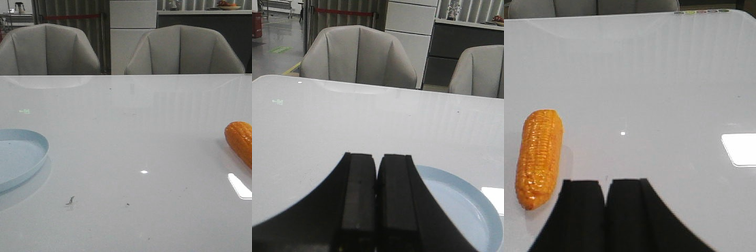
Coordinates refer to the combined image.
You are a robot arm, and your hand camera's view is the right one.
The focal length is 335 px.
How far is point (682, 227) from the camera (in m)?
0.084
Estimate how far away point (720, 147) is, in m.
0.388
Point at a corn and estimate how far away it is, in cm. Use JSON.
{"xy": [540, 156], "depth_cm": 32.3}
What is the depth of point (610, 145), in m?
0.399
